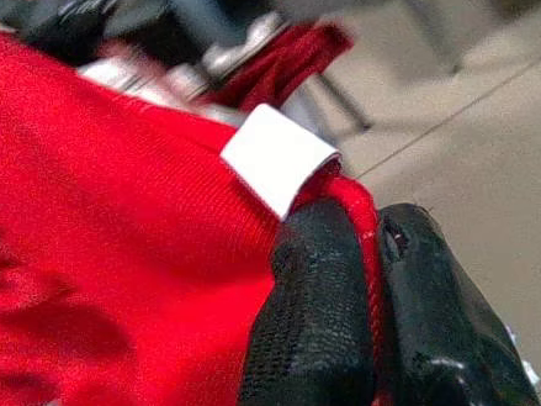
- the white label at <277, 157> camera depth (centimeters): 9.3
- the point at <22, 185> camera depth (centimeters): 13.7
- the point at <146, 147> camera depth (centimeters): 12.0
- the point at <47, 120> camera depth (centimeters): 13.1
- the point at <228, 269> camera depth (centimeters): 11.5
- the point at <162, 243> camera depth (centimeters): 11.8
